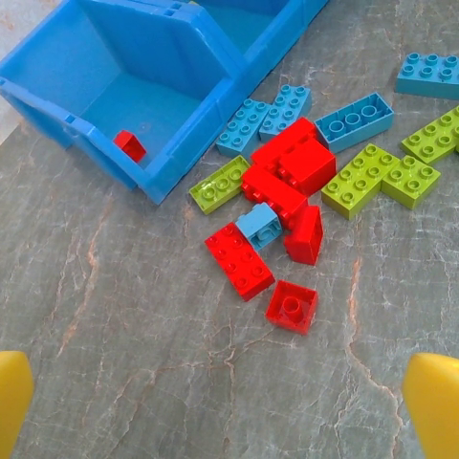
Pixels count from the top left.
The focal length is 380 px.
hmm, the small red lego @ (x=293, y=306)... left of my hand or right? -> right
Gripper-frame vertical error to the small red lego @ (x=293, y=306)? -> Down by 0.109 meters.
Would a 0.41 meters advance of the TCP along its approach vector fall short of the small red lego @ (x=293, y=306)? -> No.
